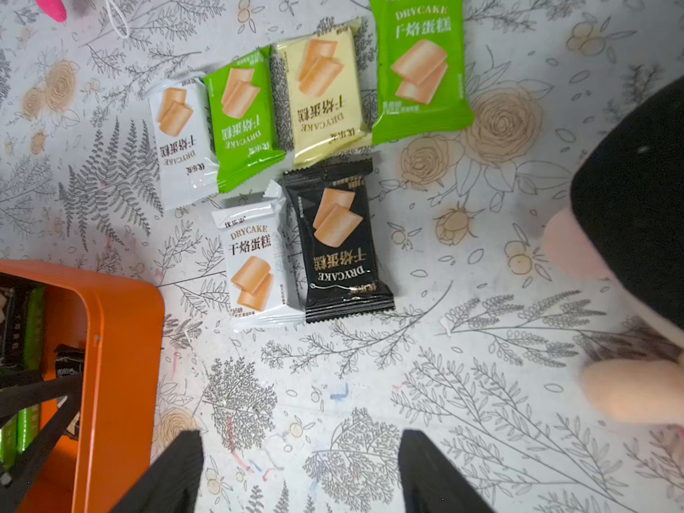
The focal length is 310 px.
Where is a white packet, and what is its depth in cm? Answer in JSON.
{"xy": [179, 99], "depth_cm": 22.3}
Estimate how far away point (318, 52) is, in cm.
18.9
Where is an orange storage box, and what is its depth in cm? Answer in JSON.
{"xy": [104, 310], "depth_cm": 20.0}
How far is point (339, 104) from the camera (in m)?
0.185
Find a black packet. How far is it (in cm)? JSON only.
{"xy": [346, 289], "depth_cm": 18.3}
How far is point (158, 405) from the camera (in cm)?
24.8
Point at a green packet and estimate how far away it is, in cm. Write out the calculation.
Pixel: (421, 89)
Endpoints: (378, 66), (464, 63)
Size in pixels = √((464 − 378)² + (66 − 63)²) = 86 px
Actual size ≈ 4.4 cm
Distance from the camera = focal length × actual size / size in pixels = 310 × 4.4 / 86 = 15.9 cm
